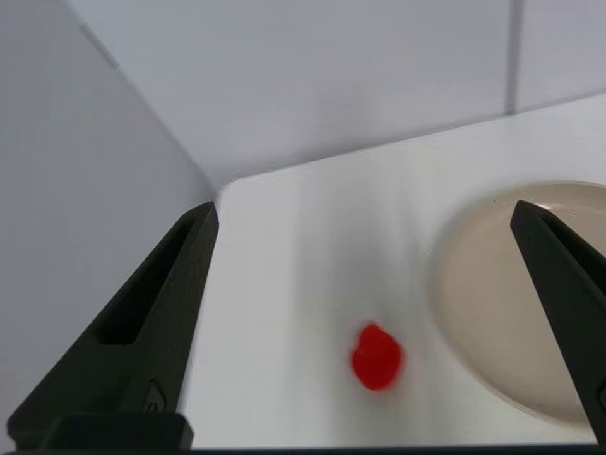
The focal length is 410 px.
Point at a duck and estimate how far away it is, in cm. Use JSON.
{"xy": [377, 357], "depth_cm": 33.7}
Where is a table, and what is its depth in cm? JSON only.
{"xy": [307, 253], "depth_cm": 44.9}
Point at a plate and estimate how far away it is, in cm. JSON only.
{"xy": [498, 316], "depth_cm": 34.9}
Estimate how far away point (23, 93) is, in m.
0.330
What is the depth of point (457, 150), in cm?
47.5
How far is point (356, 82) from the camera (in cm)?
45.6
